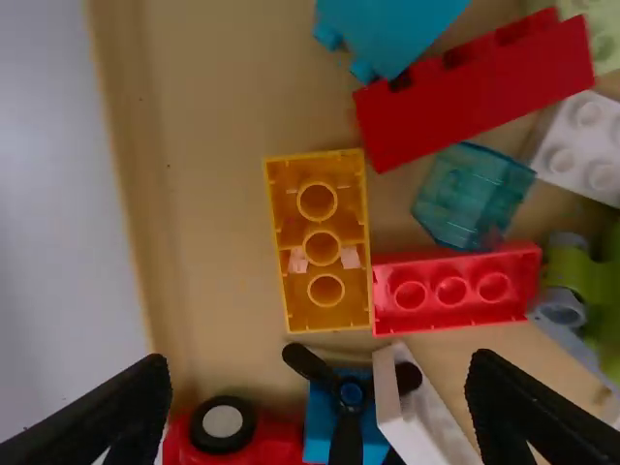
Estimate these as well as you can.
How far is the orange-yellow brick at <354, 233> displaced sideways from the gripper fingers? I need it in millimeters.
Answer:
right by 12
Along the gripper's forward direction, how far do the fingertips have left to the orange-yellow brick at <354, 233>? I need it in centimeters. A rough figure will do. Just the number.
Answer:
5
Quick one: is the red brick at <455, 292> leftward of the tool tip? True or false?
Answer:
false
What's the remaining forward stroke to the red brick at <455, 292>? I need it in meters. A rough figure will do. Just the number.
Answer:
0.06
